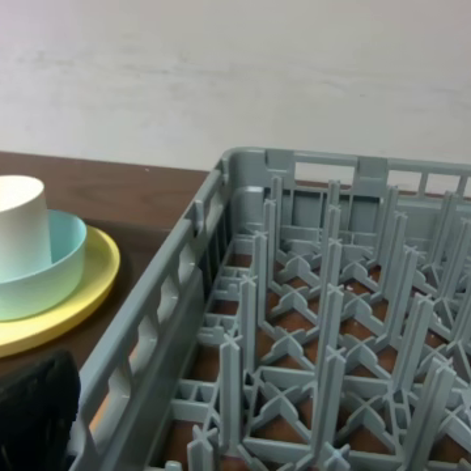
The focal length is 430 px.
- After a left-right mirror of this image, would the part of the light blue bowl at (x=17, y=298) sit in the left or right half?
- Right
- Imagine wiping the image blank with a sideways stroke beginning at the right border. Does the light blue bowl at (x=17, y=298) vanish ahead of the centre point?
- No
